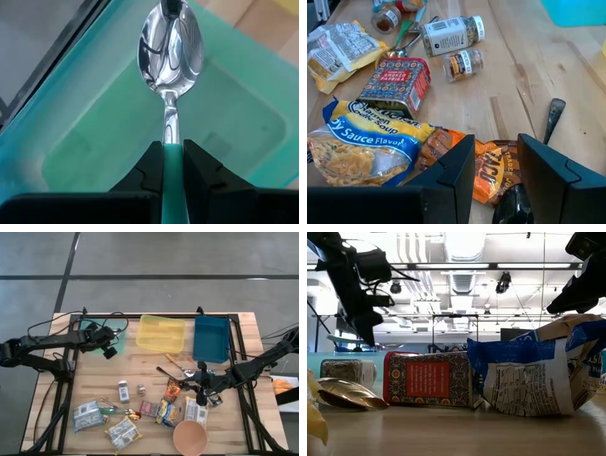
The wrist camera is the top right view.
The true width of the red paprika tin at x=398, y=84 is 70 mm.
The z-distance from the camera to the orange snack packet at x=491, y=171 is 212 mm.
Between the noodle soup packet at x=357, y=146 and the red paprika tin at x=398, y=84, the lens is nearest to the noodle soup packet.
